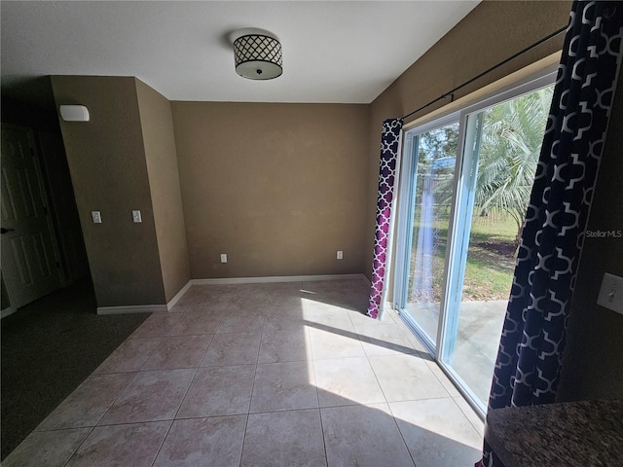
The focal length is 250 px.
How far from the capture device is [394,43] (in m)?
1.84

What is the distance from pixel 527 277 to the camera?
1.05 metres

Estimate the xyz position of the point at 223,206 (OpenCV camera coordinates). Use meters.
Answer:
(-1.23, -0.37, 3.47)

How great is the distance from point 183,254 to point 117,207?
3.31 ft

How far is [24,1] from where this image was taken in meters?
1.36

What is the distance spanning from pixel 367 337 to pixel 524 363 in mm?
1538

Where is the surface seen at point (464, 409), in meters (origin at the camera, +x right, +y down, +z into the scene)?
(1.03, 1.18, 1.67)

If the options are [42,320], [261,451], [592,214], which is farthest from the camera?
[42,320]

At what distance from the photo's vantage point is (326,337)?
2.43 metres

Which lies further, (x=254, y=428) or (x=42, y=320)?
(x=42, y=320)

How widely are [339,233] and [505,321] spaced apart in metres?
2.63

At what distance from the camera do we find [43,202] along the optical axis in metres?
3.34

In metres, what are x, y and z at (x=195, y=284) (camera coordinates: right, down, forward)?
(-1.70, 0.75, 3.63)

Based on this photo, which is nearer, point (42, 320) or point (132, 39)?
point (132, 39)

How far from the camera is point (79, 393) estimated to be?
180 centimetres

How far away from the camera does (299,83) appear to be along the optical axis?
2609mm

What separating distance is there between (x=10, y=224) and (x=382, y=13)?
14.5 ft

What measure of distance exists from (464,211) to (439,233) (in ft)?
1.30

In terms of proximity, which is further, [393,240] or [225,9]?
[393,240]

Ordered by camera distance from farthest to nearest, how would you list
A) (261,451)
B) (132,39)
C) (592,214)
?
1. (132,39)
2. (261,451)
3. (592,214)

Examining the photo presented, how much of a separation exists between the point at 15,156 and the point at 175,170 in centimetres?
185

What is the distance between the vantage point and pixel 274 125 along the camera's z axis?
3.30m

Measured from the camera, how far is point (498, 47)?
1.31 metres
